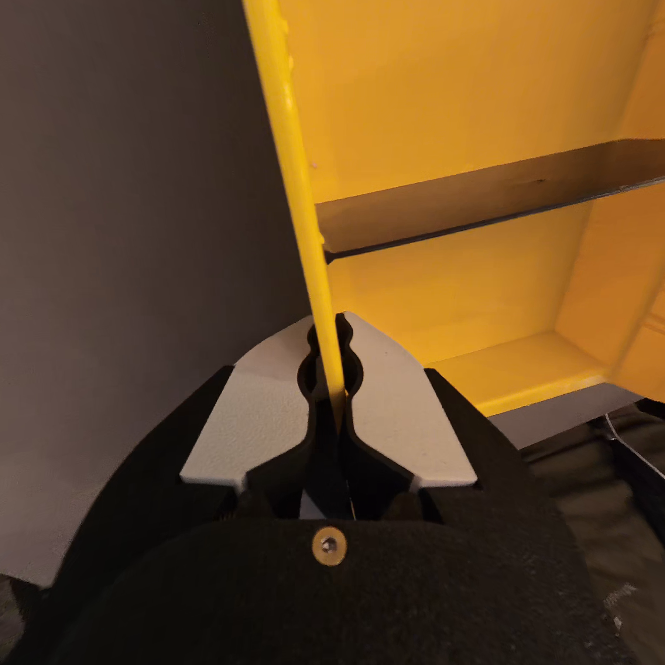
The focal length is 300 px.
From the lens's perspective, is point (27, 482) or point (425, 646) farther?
point (27, 482)

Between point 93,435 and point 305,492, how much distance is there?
0.180 meters

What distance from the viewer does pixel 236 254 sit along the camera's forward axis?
160 millimetres

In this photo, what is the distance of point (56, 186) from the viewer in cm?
12.9

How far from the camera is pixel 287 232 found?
161 mm

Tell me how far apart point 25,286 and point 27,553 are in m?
0.248

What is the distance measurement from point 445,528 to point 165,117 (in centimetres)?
17.0

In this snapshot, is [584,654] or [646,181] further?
[646,181]

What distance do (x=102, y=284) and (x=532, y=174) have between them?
0.728 ft

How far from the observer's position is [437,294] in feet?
0.648

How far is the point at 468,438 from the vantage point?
0.236 ft

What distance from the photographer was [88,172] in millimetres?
129

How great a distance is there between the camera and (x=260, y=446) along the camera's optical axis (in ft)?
0.227

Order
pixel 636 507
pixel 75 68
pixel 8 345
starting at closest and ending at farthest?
1. pixel 75 68
2. pixel 8 345
3. pixel 636 507

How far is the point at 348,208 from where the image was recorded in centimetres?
14.4

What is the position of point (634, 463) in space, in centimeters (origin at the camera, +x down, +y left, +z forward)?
(14.9, -34.4, 33.5)

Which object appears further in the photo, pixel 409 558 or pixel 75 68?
pixel 75 68

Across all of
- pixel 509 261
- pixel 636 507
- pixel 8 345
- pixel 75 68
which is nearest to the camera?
pixel 75 68

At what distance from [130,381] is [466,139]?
0.236 m

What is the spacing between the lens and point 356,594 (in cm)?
4.3

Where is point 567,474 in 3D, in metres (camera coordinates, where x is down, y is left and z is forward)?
(0.170, -0.281, 0.351)

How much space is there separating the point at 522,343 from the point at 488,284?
65mm

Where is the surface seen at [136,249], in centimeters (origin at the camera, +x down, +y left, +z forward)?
(-4.1, 9.7, 14.8)
